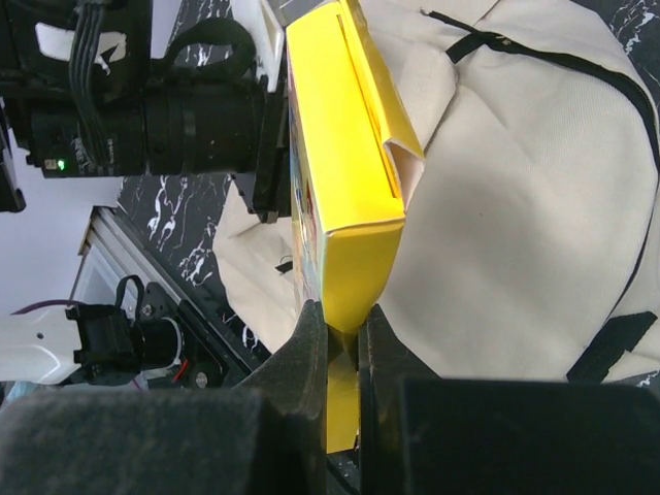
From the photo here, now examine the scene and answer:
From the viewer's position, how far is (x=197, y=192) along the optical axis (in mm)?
588

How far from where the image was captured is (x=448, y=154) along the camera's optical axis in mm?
296

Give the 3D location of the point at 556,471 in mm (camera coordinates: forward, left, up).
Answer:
(29, -15, -15)

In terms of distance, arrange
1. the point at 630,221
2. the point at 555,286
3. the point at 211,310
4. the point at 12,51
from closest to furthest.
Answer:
the point at 12,51 → the point at 630,221 → the point at 555,286 → the point at 211,310

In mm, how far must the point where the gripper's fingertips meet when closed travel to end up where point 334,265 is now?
53

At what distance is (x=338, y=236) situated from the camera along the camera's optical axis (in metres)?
0.090

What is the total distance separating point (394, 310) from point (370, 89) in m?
0.239

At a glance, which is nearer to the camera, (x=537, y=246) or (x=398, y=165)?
(x=398, y=165)

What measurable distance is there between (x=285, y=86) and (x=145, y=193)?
0.505m

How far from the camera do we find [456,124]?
0.970 ft

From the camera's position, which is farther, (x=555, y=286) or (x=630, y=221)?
(x=555, y=286)

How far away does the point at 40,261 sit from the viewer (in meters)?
0.748

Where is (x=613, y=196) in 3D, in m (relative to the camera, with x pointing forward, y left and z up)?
(0.209, -0.138, 0.025)

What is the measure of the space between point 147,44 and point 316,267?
14.1cm

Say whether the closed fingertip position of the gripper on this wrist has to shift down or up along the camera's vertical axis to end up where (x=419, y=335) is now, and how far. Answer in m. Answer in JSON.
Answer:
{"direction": "down", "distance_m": 0.043}

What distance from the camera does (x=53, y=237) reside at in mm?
740

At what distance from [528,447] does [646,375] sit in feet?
1.032

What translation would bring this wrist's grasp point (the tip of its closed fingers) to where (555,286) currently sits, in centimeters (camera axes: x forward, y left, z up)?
(7.9, -11.9, -0.1)

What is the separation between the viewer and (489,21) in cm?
29.2

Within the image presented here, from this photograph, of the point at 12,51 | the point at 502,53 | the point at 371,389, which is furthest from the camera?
the point at 502,53

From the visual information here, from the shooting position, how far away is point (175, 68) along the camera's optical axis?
0.233 m

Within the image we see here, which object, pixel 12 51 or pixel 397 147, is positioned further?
pixel 12 51

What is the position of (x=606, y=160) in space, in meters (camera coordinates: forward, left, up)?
(0.214, -0.138, 0.043)

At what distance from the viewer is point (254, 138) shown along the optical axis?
0.253 m

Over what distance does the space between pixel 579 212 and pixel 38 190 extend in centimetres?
73.6

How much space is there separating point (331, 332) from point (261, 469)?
0.082 metres

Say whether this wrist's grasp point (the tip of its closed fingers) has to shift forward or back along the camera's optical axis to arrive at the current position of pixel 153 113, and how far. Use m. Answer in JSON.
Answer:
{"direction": "forward", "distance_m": 0.076}
